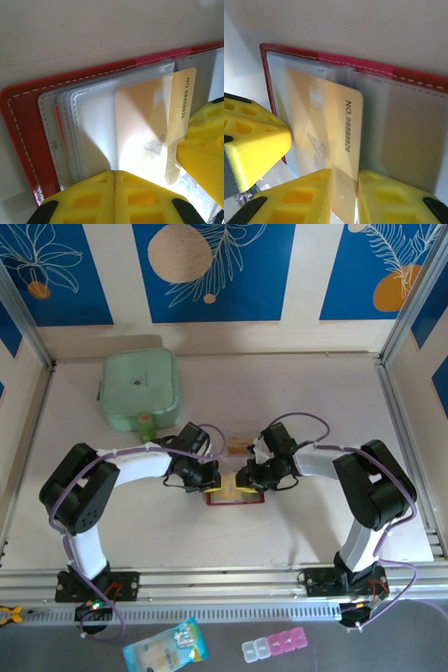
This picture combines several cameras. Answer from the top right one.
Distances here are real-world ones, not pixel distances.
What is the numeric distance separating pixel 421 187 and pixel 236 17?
0.580ft

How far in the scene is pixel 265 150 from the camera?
105mm

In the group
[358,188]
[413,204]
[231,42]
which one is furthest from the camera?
[231,42]

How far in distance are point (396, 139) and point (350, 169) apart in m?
0.03

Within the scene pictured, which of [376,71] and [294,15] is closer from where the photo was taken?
[376,71]

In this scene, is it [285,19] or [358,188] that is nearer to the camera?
[358,188]

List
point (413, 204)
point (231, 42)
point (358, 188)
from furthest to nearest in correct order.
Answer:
point (231, 42) → point (358, 188) → point (413, 204)

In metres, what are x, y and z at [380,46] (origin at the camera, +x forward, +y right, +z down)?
(0.065, 0.016, -0.023)

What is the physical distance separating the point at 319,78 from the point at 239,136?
0.171 feet

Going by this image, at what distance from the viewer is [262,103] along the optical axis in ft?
0.57

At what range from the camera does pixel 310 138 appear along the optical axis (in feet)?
0.34

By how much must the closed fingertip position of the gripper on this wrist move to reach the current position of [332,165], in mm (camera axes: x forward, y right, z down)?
(2, -6, -6)

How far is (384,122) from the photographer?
75 mm

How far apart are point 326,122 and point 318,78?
21mm

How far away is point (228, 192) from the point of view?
10.1 centimetres

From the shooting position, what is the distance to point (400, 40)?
0.06m

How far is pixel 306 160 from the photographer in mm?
117

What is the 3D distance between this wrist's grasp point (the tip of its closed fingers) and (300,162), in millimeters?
42

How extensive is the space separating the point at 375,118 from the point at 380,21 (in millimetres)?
37

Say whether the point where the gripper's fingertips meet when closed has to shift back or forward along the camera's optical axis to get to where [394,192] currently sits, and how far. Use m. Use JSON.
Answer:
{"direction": "back", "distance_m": 0.024}

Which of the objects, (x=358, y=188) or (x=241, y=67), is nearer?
(x=358, y=188)

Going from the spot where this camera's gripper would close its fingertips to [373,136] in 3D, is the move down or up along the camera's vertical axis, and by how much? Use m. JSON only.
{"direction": "up", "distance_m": 0.023}

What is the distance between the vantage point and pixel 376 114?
7.6cm

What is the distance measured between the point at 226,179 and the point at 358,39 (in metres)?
0.10

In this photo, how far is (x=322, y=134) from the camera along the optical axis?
9.3 centimetres

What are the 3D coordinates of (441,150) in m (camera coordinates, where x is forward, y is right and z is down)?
(0.061, 0.036, 0.013)

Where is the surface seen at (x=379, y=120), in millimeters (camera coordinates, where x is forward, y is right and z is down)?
(76, 18, 3)
